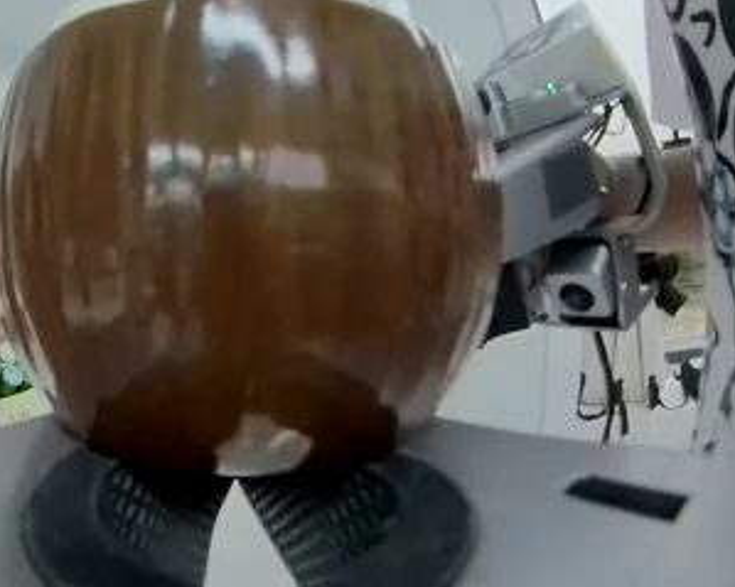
In the real scene, the surface at 215,207 and the surface at 559,224 are separated by 11.6 cm, point to point.
The z-distance from the camera to the cup seen at 232,227 is 5.0 cm.
Looking through the camera, the surface at 522,305 is about 19.9 cm away.
Straight-line distance, the surface at 119,401 to the cup seen at 232,227: 4.1 cm.
The surface at 559,224 appears at a camera distance of 12.6 cm.
Seen from the camera, the surface at 60,158 lies at a depth of 4.2 cm.
From the viewpoint of this photo, the surface at 320,384 is 6.6 cm away.
The straight-line distance between the surface at 522,305 and the surface at 60,158 is 20.3 cm.
